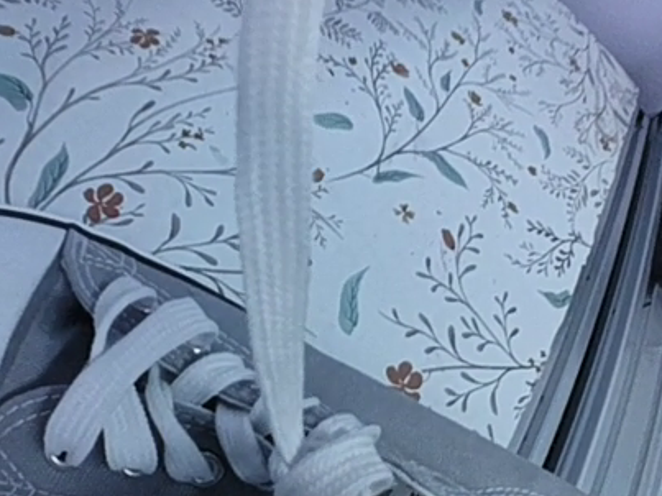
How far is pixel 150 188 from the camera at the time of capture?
0.651ft

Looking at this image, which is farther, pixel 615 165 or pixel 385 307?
pixel 615 165

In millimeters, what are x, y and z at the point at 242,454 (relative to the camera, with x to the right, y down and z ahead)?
(-20, 44, 115)

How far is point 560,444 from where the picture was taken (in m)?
0.24

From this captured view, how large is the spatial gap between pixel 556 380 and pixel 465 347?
60 millimetres

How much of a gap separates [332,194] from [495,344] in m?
0.10

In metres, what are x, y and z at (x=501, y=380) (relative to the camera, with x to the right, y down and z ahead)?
(0.076, 0.059, 0.237)

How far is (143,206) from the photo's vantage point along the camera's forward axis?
194 mm

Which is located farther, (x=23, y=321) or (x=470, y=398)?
(x=470, y=398)

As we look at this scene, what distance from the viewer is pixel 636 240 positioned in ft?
1.18

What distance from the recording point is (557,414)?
9.69 inches

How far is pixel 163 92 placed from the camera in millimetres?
220

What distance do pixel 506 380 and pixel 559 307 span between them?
0.07 m

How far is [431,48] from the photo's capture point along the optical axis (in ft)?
1.09

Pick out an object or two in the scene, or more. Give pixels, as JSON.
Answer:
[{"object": "sneaker", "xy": [398, 462]}]

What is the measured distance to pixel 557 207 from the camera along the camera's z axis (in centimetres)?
32.1

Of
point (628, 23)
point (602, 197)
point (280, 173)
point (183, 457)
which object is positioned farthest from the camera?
point (628, 23)

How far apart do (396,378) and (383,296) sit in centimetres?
3.4
